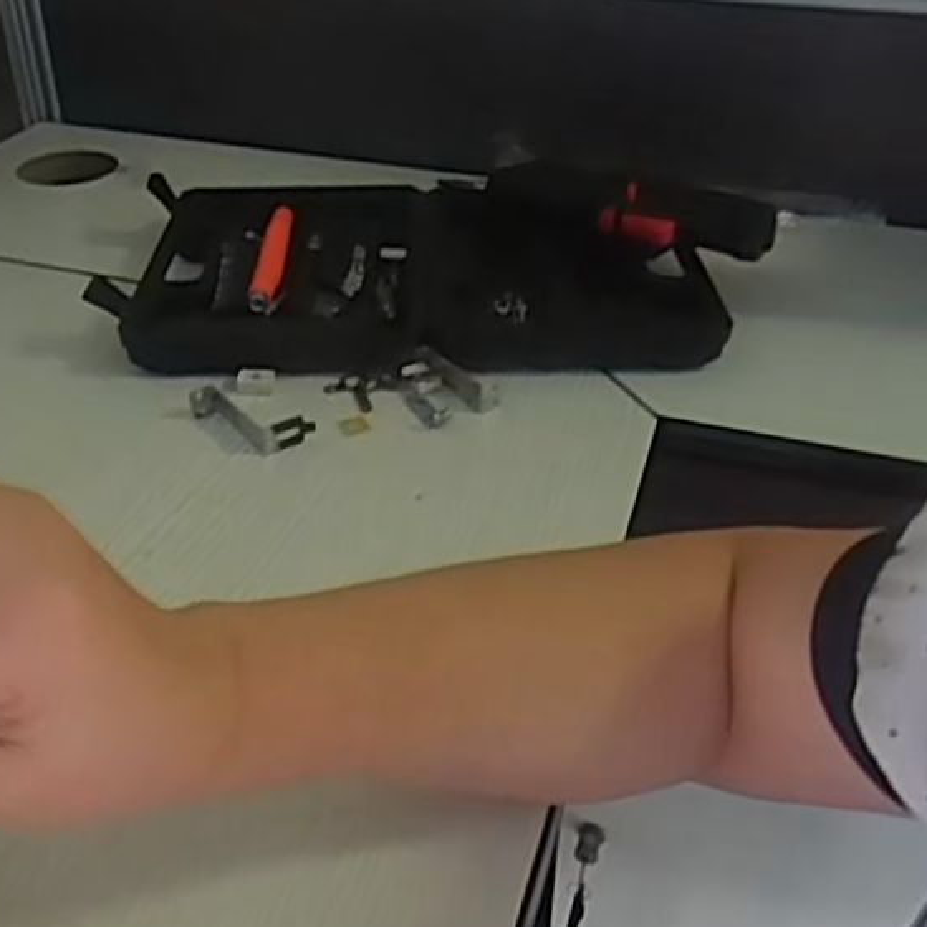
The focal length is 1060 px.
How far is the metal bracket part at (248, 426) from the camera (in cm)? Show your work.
Edges: (189, 395), (308, 437)
Real span ≈ 6.4 cm
Apparent span = √((308 − 189)² + (437 − 395)²) = 126 px
Distance from the camera = focal length × real span / apparent span = 1060 × 6.4 / 126 = 53.8 cm
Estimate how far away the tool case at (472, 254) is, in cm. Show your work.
Edges: (83, 298), (722, 298)
Real span ≈ 39.7 cm
Apparent span = 722 − 83 = 639 px
Distance from the camera = focal length × real span / apparent span = 1060 × 39.7 / 639 = 65.9 cm
